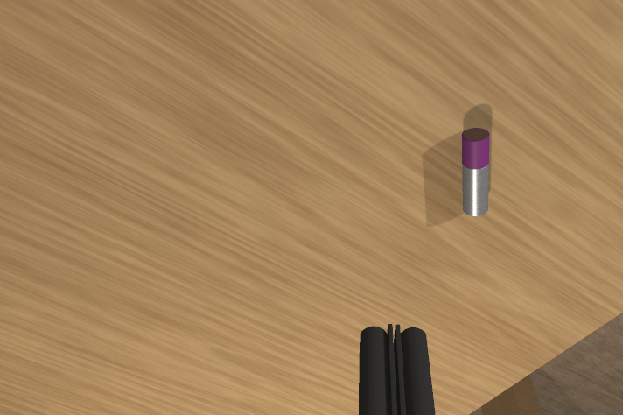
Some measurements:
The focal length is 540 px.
Nearest to the fingers out of the point at (x=612, y=158) and the battery at (x=475, y=171)? Nearer: the battery at (x=475, y=171)
How big is the sideways gap from the hand to the point at (x=484, y=286), and which way? Looks like 3.0 in to the right.
In this picture, how far from the camera is the point at (x=484, y=286)? I'd estimate 14.2 in.
How far apart are the jaw tips and the point at (x=510, y=35)? Approximately 7.3 in.
